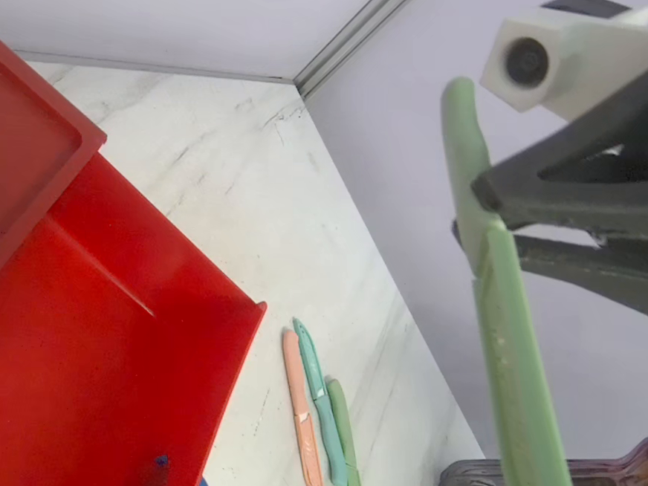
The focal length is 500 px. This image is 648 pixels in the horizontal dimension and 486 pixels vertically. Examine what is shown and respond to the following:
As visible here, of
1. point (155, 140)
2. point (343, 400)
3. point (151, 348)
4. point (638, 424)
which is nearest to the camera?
point (151, 348)

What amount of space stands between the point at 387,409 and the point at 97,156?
0.53 meters

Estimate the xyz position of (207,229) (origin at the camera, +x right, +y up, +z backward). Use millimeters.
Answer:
(-132, 15, -556)

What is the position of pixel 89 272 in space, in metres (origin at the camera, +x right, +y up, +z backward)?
(-0.126, -0.015, -0.249)

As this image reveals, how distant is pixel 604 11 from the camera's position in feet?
0.83

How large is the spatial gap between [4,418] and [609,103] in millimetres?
254

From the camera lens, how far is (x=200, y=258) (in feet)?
0.79

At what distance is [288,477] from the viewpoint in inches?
19.47

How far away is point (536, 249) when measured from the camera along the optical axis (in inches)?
7.77

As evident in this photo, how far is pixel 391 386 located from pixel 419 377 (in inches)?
2.67

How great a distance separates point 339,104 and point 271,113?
0.16 m

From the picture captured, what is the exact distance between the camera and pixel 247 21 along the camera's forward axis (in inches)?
27.01

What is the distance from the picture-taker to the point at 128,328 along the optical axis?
25.6 centimetres

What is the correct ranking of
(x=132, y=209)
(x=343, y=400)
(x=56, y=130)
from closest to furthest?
(x=56, y=130), (x=132, y=209), (x=343, y=400)

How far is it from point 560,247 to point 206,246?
400 millimetres

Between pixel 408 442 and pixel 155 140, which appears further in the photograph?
pixel 408 442

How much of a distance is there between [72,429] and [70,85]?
1.305 feet

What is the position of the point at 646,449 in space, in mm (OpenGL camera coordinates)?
(279, -181, -572)

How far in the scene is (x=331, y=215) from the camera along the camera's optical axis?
2.494 ft

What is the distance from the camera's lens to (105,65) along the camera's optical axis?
0.57 meters

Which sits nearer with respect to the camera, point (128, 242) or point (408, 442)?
point (128, 242)

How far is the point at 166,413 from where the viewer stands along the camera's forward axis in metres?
0.23
